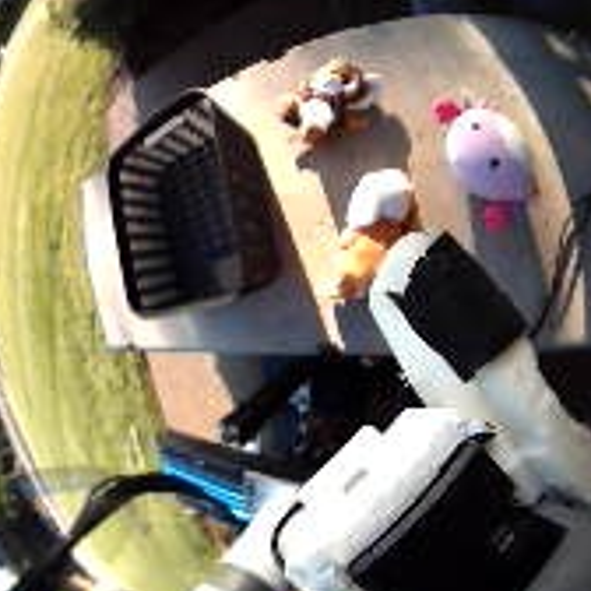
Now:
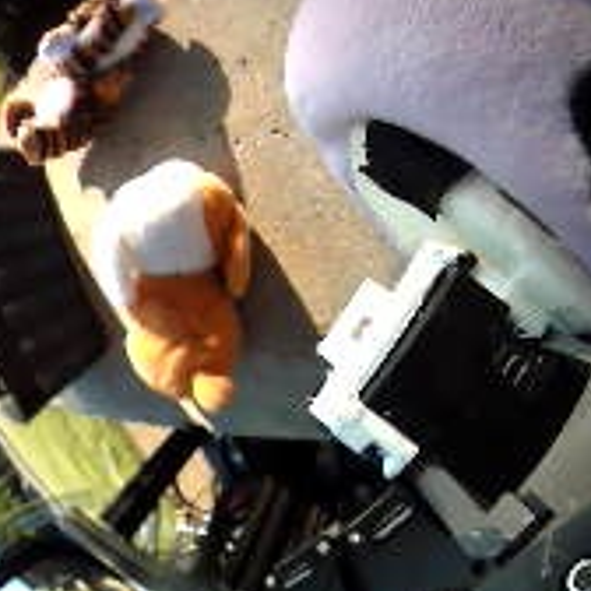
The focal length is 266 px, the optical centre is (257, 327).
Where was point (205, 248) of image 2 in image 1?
[405, 215]
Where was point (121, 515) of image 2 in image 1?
[241, 421]
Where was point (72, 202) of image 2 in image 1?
[284, 175]
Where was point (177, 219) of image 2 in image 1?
[402, 195]
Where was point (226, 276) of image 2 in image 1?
[408, 228]
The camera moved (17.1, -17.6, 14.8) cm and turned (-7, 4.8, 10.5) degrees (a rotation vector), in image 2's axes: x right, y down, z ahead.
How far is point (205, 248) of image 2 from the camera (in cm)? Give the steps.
Same point in image 1: (405, 215)
Lens distortion: too large to triangulate
Depth by eye ≈ 15.6 cm
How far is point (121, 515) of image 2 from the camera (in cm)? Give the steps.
Same point in image 1: (241, 421)
Lens distortion: too large to triangulate
Depth by eye ≈ 33.2 cm
